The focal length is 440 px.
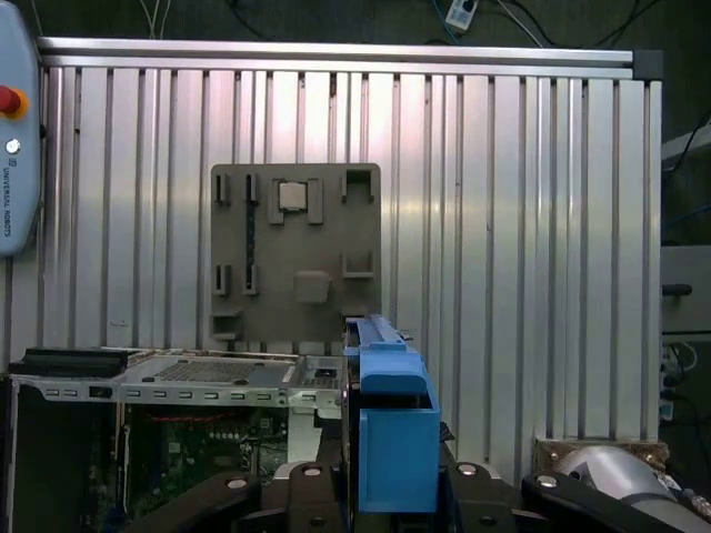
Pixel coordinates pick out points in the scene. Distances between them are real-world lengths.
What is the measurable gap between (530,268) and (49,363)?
527 millimetres

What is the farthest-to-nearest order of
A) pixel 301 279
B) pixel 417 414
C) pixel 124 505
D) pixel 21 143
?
1. pixel 21 143
2. pixel 124 505
3. pixel 301 279
4. pixel 417 414

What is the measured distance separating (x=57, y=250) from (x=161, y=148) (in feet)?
0.599

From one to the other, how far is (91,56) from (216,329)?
0.380 meters

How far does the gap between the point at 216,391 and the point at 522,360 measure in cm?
37.3

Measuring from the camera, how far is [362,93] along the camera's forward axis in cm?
55.4

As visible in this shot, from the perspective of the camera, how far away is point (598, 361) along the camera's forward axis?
550 mm

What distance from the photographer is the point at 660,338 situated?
554 mm

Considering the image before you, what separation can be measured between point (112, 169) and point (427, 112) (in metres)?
0.401

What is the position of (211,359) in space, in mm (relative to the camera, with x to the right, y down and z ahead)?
(-155, 96, 482)

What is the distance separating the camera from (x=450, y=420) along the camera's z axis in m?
0.547

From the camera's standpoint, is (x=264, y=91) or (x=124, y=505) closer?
(x=124, y=505)

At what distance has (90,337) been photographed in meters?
0.544

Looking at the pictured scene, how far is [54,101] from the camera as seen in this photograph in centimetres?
54.8

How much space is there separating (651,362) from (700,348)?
42.77 inches

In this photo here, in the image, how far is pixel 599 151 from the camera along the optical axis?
1.821ft

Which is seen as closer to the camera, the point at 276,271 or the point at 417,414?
the point at 417,414

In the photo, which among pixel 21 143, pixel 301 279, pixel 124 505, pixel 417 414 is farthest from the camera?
pixel 21 143

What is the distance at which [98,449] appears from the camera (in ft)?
1.709

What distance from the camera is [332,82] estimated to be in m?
0.553

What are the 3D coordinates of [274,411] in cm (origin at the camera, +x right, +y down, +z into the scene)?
(-9.3, 16.7, 52.4)

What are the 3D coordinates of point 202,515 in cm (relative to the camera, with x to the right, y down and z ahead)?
(-3.2, 5.2, 9.4)
